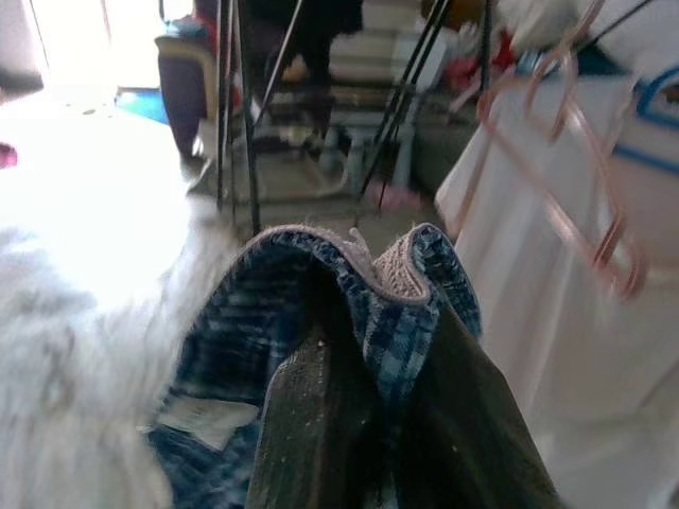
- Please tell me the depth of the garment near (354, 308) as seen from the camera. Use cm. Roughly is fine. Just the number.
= 6
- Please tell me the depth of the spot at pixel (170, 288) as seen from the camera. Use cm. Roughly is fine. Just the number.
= 115
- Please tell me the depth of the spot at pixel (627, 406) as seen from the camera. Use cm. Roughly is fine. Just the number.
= 57
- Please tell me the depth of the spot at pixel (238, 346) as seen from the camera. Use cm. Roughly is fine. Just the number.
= 11
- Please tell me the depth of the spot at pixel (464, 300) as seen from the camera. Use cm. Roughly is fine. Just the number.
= 10
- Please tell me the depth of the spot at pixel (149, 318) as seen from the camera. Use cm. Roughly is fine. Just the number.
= 105
